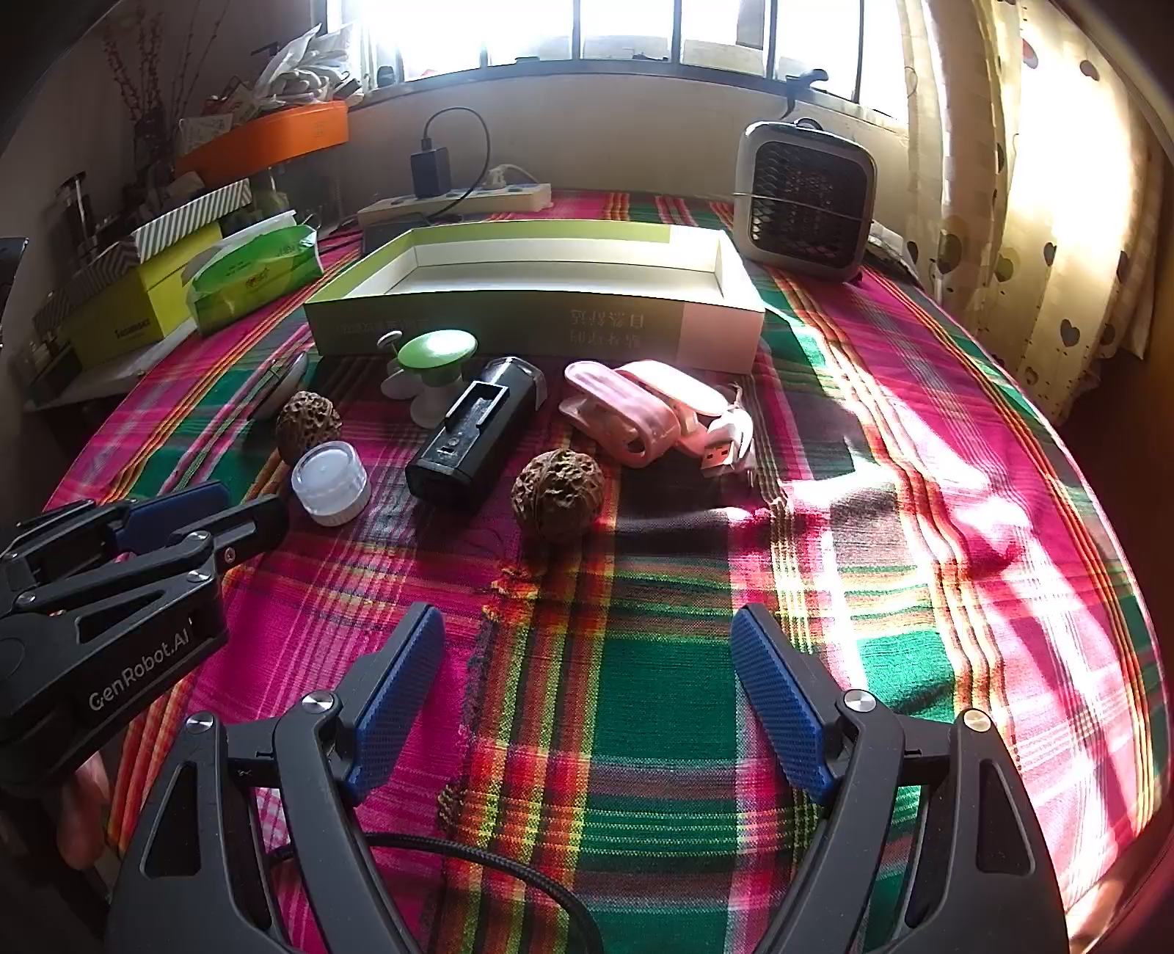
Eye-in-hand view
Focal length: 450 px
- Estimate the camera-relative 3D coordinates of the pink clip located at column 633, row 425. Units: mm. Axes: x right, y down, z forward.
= 17, -22, 151
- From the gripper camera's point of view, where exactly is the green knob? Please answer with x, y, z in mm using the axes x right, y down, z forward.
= -57, -55, 166
